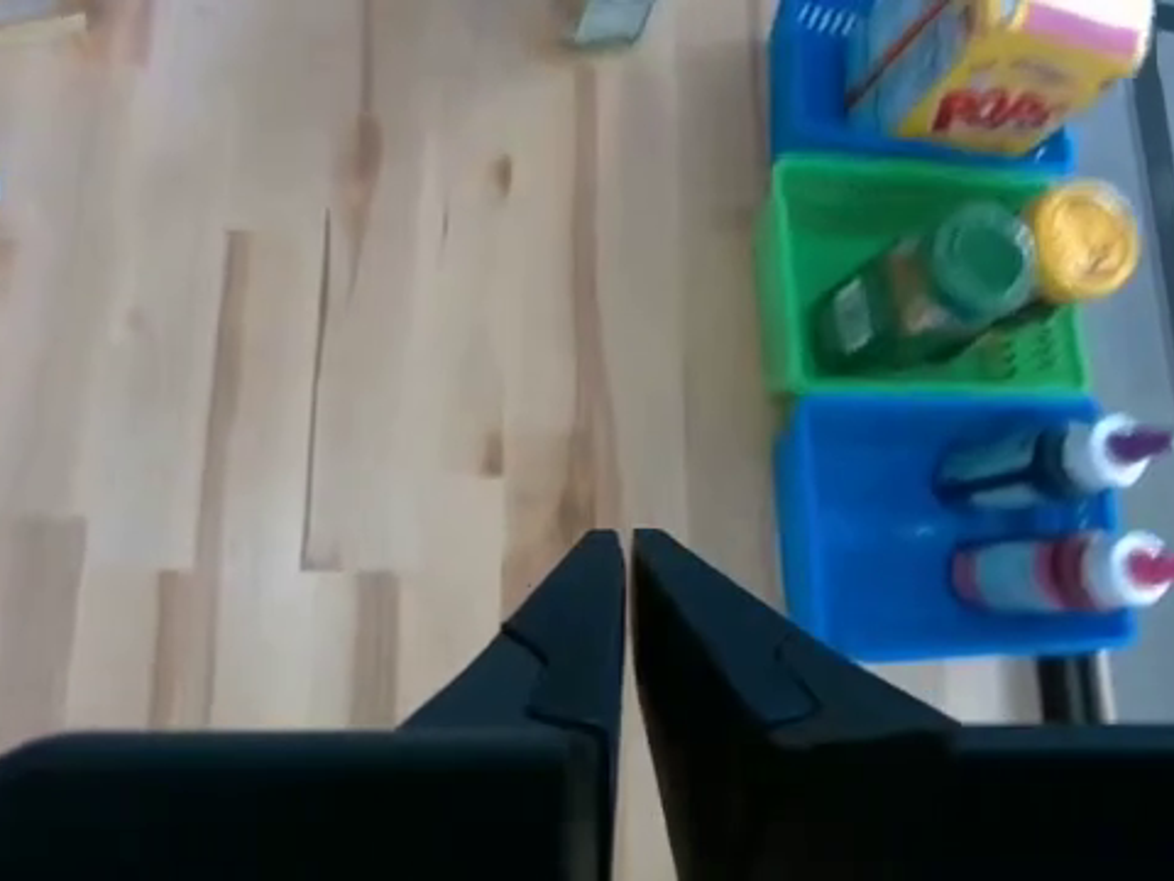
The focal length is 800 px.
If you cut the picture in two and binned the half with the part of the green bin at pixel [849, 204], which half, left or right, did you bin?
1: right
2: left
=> 1: right
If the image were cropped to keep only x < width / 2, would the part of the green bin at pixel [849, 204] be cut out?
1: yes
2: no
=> 1: yes
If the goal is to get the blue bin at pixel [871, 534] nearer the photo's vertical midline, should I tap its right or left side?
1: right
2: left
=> 1: right
